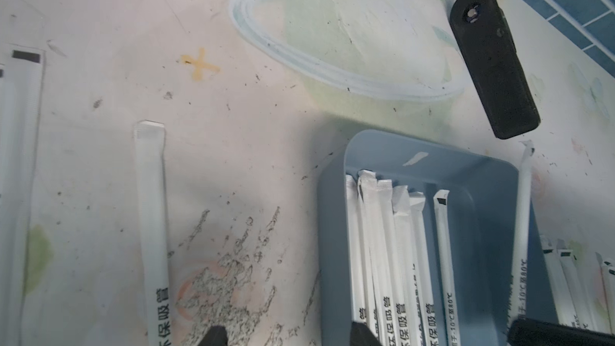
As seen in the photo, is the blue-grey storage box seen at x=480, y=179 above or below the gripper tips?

above

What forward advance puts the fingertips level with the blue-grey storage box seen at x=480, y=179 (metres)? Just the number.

0.143

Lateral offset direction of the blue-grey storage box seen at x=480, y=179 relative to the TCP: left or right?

right

